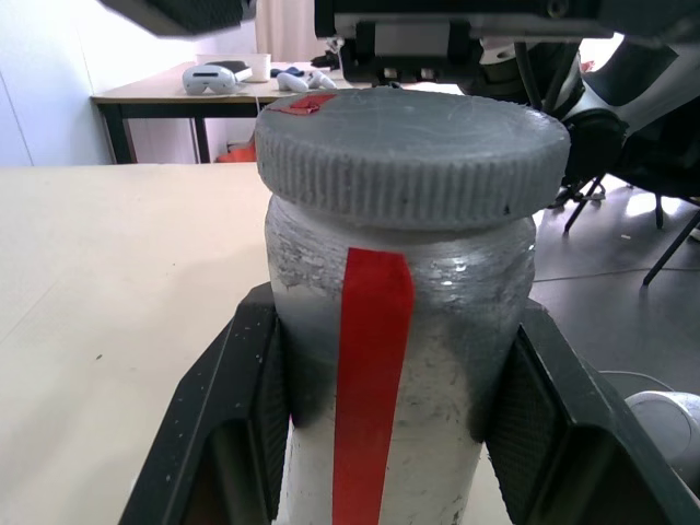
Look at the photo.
Estimate how far from the lens the jar near (398,361) is. No need to be exact. Answer in a sentence.
Answer: The distance between the lens and the jar near (398,361) is 6 cm.
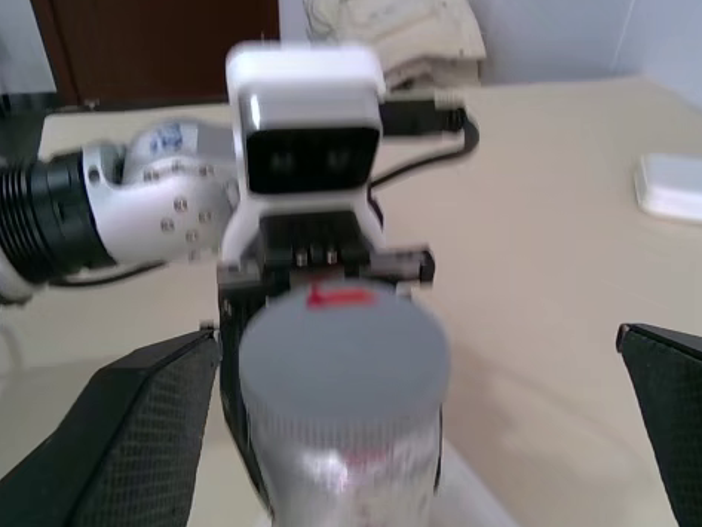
Estimate how far from the lens the point at (112,149) is. No need to be exact. Answer in a sentence.
Answer: The distance between the lens and the point at (112,149) is 28 cm.
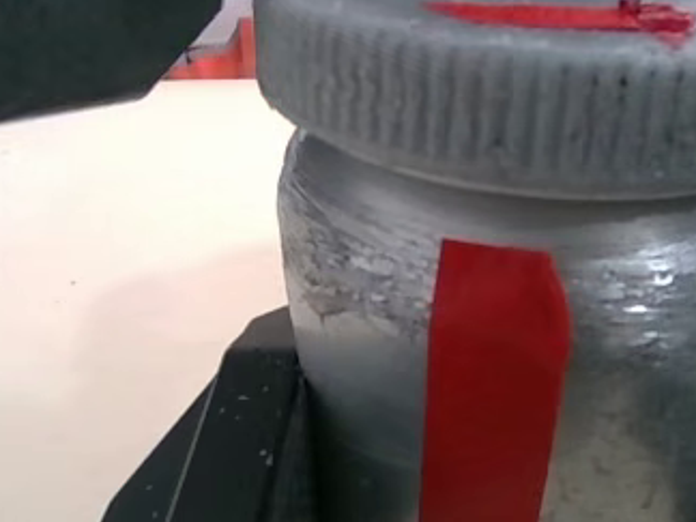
Estimate how far from the lens the point at (351,331) is. No need to be exact. Answer in a sentence.
Answer: The distance between the lens and the point at (351,331) is 6 cm.
